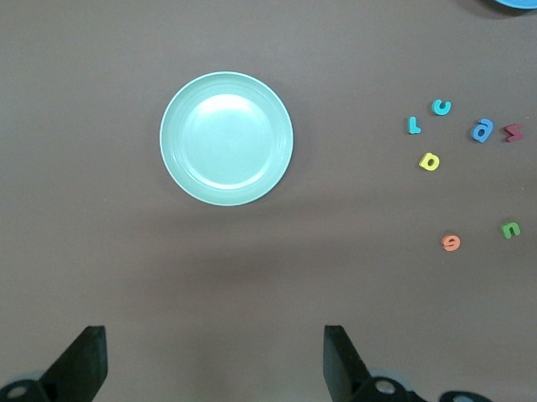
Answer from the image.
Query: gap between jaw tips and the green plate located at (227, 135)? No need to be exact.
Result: 42 centimeters.
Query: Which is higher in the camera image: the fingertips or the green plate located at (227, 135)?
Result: The green plate located at (227, 135).
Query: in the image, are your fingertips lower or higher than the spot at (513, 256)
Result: Lower.
